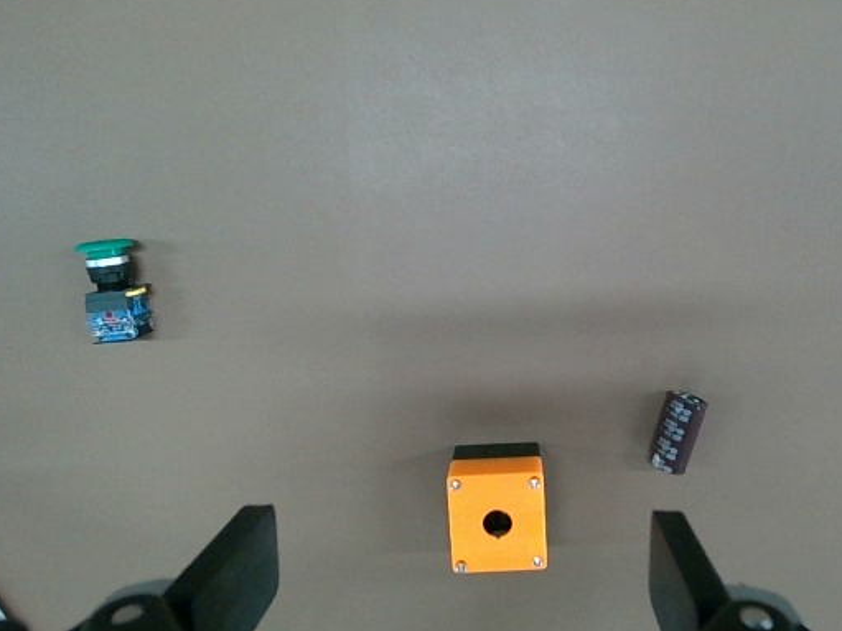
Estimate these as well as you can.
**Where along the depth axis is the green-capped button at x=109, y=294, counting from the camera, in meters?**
0.483 m

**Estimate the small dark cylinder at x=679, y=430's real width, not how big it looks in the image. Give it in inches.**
1.3 in

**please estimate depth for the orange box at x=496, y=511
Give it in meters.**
0.486 m

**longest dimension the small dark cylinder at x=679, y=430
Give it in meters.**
0.067 m

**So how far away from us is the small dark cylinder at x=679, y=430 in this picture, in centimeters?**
50.5 cm

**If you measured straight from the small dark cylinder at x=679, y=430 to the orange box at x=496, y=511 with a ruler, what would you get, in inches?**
6.2 in

